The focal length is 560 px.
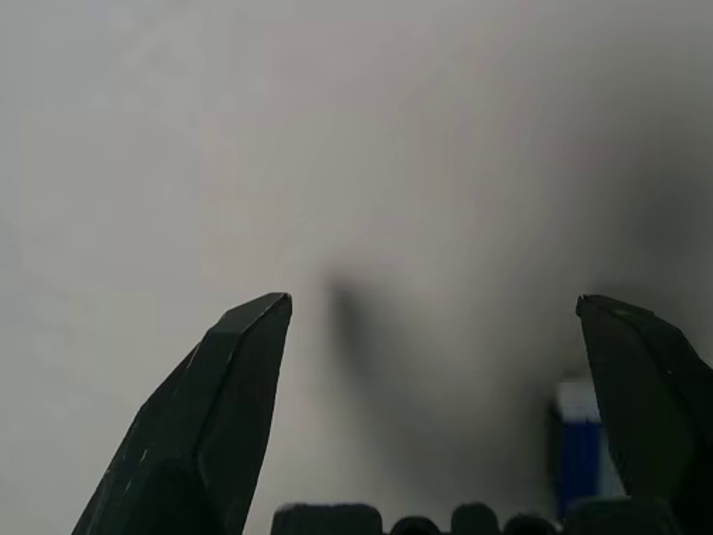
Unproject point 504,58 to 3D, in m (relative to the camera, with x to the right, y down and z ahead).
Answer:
(0.036, -0.051, 0.135)

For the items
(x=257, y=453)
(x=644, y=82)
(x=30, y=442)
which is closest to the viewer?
(x=257, y=453)

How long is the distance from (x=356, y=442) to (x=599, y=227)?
0.089 m

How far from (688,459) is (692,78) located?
3.91 inches

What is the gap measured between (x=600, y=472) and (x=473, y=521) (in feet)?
0.351

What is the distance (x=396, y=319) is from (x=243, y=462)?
66 mm

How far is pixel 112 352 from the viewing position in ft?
0.519

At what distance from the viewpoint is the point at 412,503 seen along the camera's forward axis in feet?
0.536

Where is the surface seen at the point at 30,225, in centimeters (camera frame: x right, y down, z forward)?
(-8.7, -1.1, 15.2)

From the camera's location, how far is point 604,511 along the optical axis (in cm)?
6.0

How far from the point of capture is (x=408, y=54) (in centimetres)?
13.6

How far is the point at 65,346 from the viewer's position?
0.521 feet

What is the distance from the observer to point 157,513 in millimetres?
73

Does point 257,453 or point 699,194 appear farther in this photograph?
point 699,194

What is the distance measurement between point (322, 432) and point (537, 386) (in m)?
0.062

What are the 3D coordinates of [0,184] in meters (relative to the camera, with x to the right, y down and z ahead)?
(-0.094, -0.022, 0.150)

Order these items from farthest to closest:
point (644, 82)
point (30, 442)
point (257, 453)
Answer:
point (30, 442) → point (644, 82) → point (257, 453)

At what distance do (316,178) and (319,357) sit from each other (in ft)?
0.161

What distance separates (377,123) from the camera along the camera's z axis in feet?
0.460

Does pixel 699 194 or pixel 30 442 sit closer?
pixel 699 194

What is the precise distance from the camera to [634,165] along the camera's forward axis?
13.8cm

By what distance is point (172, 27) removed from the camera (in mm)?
138
